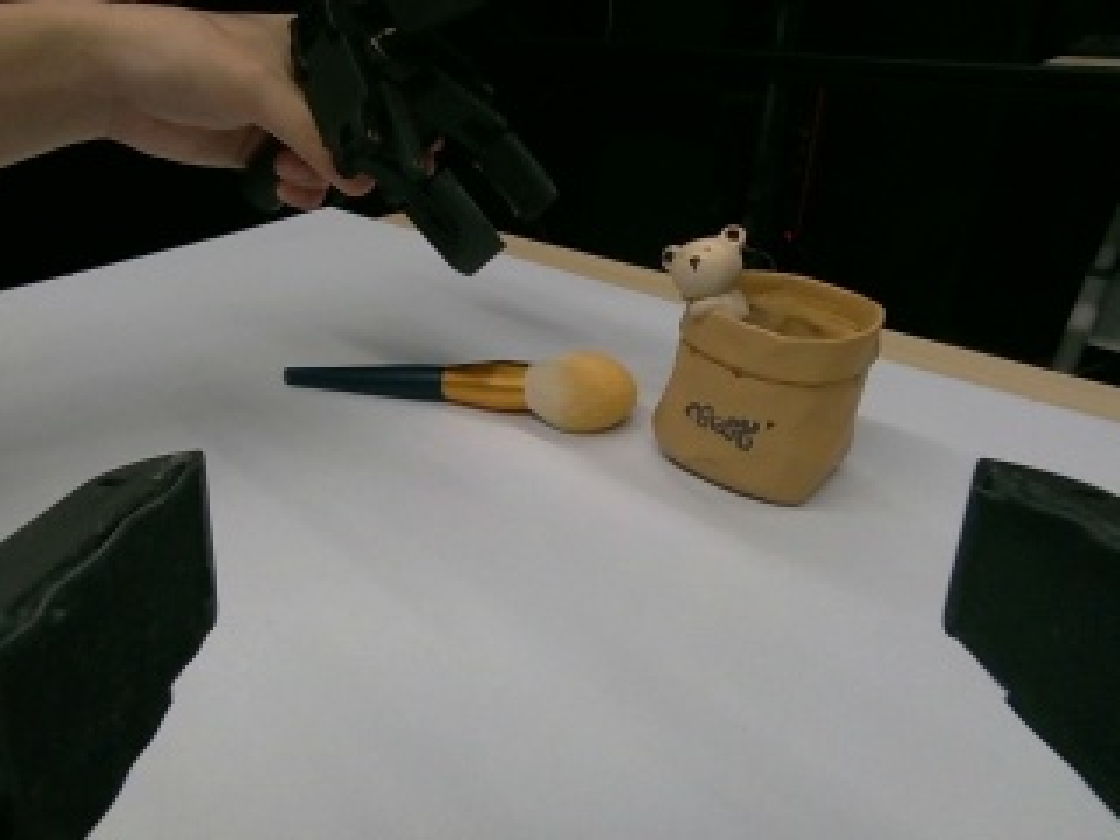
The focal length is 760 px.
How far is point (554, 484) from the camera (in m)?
0.334
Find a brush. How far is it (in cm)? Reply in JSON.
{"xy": [463, 379], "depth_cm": 38.6}
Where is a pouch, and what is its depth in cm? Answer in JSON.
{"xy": [768, 407], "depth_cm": 29.7}
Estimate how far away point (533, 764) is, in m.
0.216
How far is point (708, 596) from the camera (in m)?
0.272
